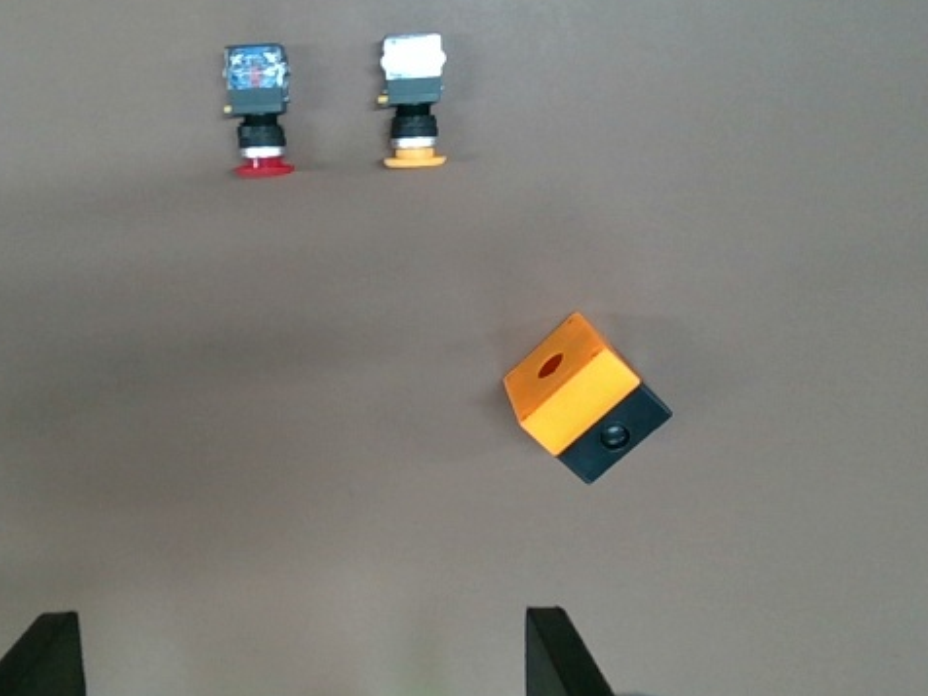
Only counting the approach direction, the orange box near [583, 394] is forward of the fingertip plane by 0.301 meters.
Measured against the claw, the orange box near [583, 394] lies right.
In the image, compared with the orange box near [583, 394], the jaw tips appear lower.
